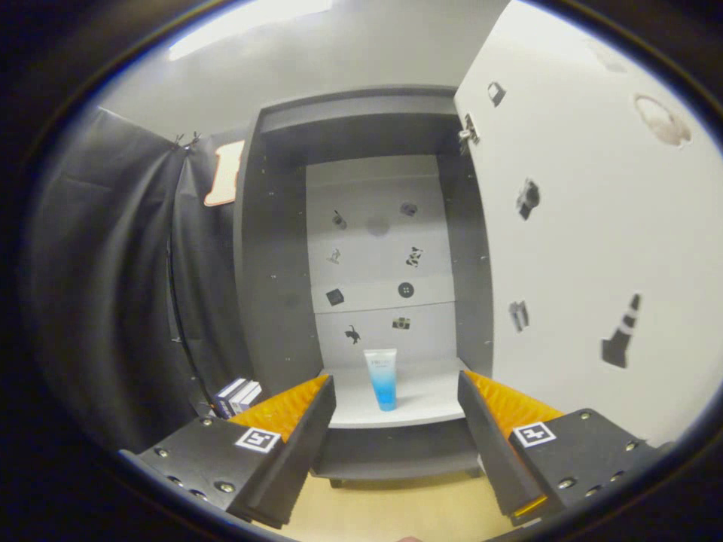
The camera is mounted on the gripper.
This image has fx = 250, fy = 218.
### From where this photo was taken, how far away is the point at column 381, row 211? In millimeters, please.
~618 millimeters

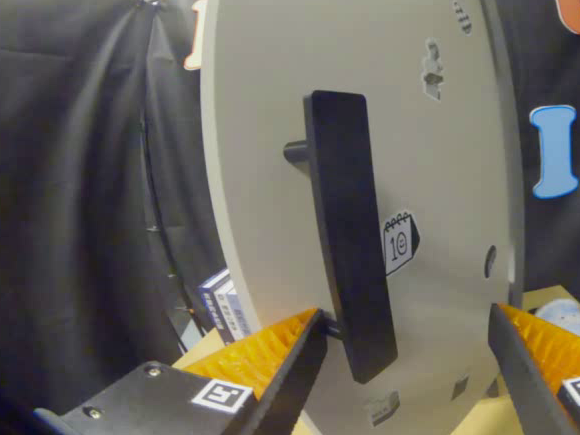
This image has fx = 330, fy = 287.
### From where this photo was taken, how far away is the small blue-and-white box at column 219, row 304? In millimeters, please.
~771 millimeters

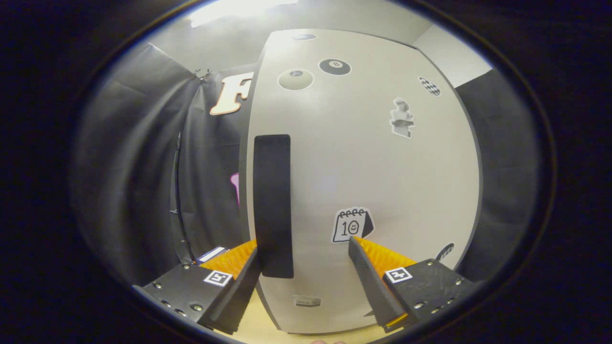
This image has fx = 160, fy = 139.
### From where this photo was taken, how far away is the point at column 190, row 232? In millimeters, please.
~604 millimeters

